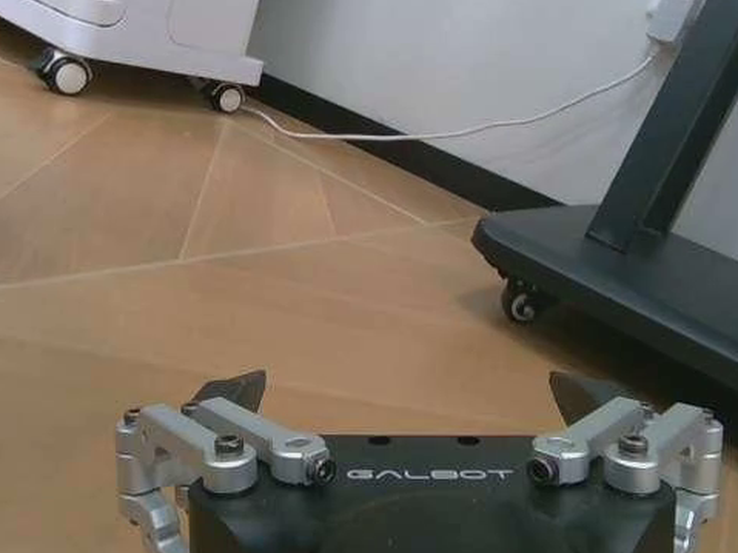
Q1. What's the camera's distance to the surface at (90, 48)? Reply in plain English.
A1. Looking through the camera, the surface at (90, 48) is about 0.759 metres away.

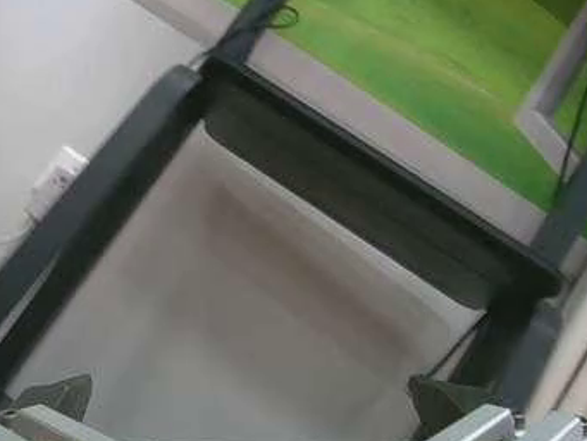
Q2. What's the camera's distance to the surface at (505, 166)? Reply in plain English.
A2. Looking through the camera, the surface at (505, 166) is about 1.107 metres away.

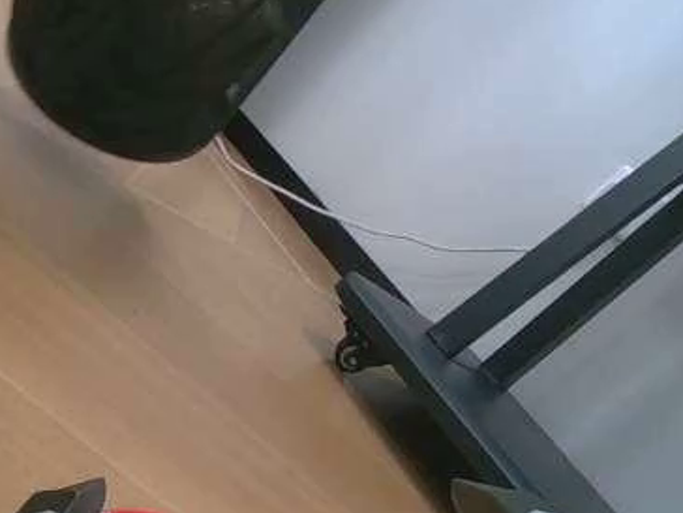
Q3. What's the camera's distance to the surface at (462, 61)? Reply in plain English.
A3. Looking through the camera, the surface at (462, 61) is about 1.343 metres away.

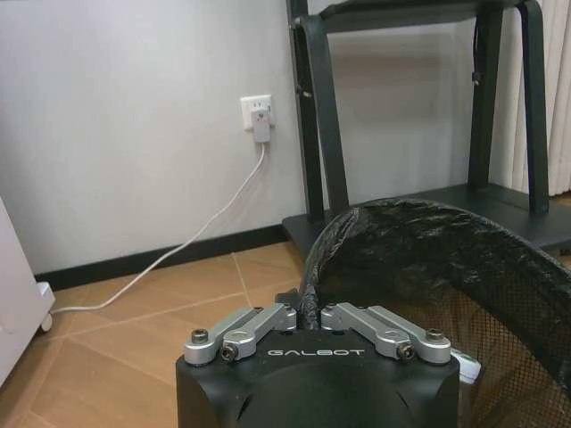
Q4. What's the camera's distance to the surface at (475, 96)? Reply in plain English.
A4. Looking through the camera, the surface at (475, 96) is about 0.981 metres away.

